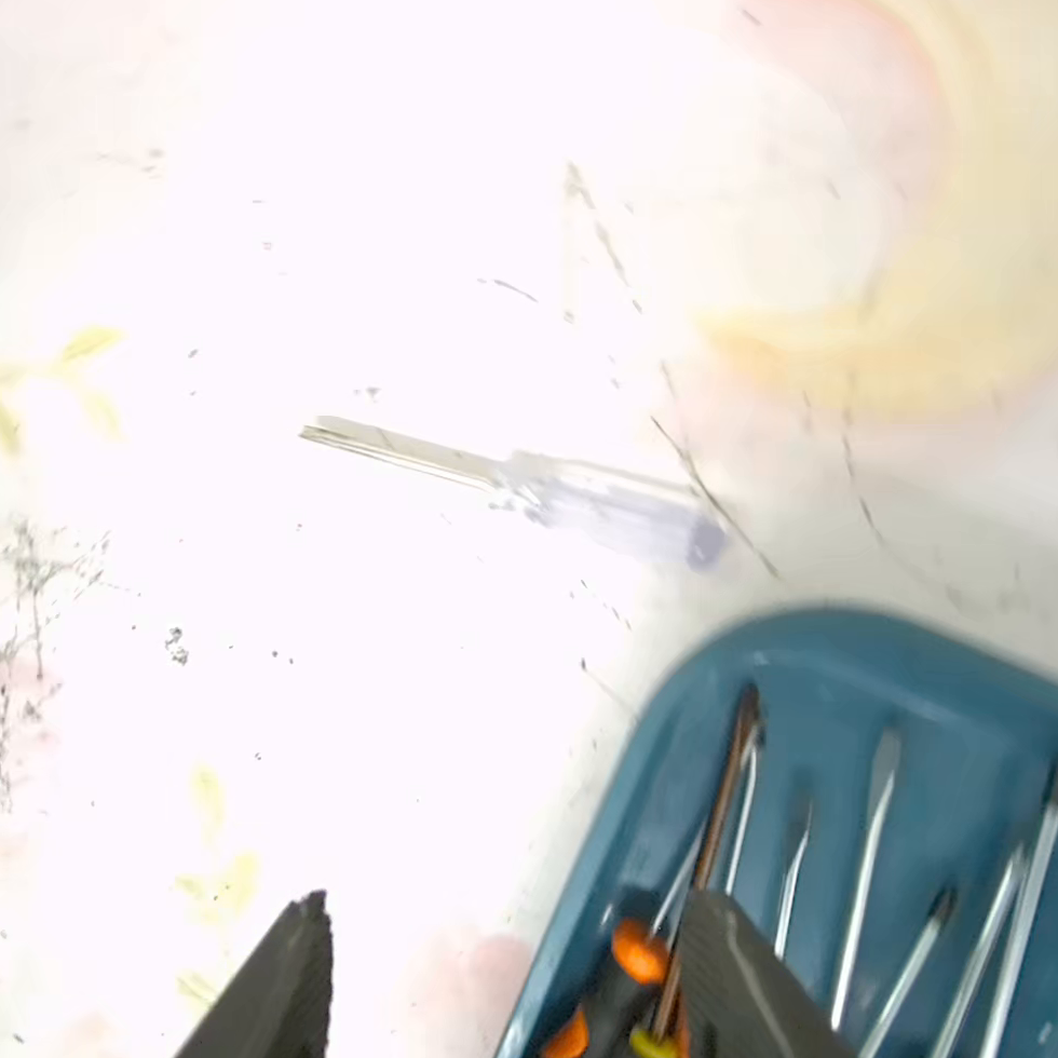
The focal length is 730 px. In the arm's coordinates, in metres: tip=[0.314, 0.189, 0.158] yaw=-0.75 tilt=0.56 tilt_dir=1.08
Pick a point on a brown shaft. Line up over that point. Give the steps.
Brown shaft: at (745, 705)
Going straight down, the gripper lands at: (577, 728)
Gap right in the picture ≈ 0.052 m
Gap up in the picture ≈ 0.009 m
Picture right, in the arm's axes = (cos(yaw), sin(yaw)) = (cos(-0.75), sin(-0.75)) = (0.732, -0.682)
Picture up, in the arm's axes = (-sin(yaw), cos(yaw)) = (0.682, 0.732)
Move = gap right × picture right + gap up × picture up = 0.052 × (0.732, -0.682) + 0.009 × (0.682, 0.732) = (0.044, -0.029) m
Goal = tip + move = (0.314, 0.189) + (0.044, -0.029) = (0.358, 0.160) m
Length of the move = √(0.044² + (-0.029)²) = 0.053 m
Lined up to begin with (within 0.02 m)? 0.053 ≥ 0.02, so no
